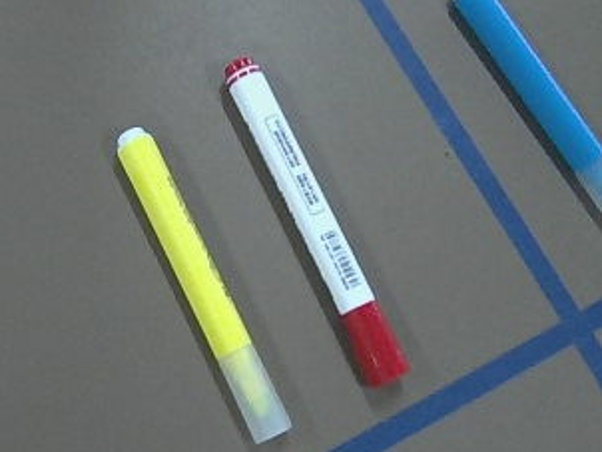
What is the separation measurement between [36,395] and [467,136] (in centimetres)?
20.4

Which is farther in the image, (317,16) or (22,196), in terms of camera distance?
(317,16)

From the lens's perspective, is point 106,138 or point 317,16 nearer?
point 106,138

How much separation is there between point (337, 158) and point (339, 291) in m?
0.06

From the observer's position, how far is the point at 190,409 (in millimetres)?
335

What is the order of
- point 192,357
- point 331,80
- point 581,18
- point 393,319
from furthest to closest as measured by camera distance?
point 581,18, point 331,80, point 393,319, point 192,357

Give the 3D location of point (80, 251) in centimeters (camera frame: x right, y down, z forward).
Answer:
(-8.3, 1.0, 34.2)

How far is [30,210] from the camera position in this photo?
34.2 cm

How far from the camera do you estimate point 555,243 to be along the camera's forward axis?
15.51 inches

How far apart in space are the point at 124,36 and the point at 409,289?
0.15 meters

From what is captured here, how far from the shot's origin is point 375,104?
0.39 m

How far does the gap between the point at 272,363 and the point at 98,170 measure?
0.10m

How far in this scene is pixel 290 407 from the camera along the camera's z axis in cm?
34.5

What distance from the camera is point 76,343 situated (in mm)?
332

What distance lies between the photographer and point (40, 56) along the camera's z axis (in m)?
0.36

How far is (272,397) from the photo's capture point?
337mm

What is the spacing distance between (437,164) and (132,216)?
12.8cm

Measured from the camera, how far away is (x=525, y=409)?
0.37 m

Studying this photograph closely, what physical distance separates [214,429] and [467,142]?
6.29 inches

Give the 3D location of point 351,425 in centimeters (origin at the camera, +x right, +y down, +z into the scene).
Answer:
(1.9, 7.5, 35.0)

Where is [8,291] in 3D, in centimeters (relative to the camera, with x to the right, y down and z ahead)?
(-10.7, 2.4, 33.1)

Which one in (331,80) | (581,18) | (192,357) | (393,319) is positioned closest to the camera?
(192,357)

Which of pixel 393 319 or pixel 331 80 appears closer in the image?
pixel 393 319
